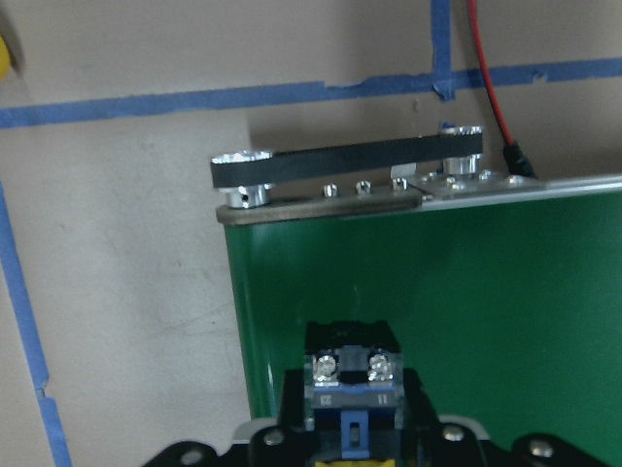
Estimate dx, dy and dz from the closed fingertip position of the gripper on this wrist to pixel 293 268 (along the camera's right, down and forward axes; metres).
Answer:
(-0.020, -0.044, 0.023)

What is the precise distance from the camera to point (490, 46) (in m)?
0.236

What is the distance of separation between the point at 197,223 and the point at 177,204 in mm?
15

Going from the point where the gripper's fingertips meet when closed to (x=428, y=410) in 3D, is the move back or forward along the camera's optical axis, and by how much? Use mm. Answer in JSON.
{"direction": "back", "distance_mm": 33}

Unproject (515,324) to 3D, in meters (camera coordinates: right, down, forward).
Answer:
(0.089, 0.039, 0.198)

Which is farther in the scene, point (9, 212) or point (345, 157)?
point (9, 212)

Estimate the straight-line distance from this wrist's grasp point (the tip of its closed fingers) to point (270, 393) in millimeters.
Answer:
49

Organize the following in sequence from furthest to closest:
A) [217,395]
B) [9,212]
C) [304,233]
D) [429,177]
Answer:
1. [217,395]
2. [9,212]
3. [429,177]
4. [304,233]

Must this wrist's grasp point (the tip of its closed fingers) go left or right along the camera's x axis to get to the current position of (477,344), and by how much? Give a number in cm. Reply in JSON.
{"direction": "right", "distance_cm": 6.0}

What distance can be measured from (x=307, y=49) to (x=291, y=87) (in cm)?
2.0

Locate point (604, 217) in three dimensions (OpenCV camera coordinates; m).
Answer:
(0.122, -0.007, 0.188)

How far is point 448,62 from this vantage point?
23.7cm

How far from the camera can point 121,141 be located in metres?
0.234

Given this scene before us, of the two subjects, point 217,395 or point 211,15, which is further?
point 217,395

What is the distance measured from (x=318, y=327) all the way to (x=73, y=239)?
0.158 meters

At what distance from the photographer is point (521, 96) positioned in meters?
0.244

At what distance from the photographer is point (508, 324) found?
198mm

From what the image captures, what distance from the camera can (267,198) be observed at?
0.591 ft

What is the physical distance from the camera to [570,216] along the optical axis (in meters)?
0.187

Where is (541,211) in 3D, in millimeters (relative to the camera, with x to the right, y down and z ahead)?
(94, -10, 186)

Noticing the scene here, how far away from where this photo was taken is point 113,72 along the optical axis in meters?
0.225

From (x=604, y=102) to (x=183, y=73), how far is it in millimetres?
228

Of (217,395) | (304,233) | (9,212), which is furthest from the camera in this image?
(217,395)

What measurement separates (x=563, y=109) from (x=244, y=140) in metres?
0.175

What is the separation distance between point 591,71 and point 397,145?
135 millimetres

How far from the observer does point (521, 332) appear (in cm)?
19.9

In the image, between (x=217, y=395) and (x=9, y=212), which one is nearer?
(x=9, y=212)
